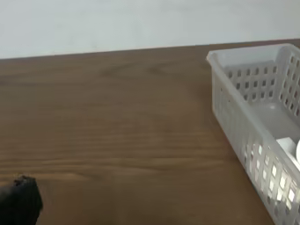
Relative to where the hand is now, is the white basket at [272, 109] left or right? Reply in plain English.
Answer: right
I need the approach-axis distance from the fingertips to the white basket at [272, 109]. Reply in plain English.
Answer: 29.6 cm ahead.
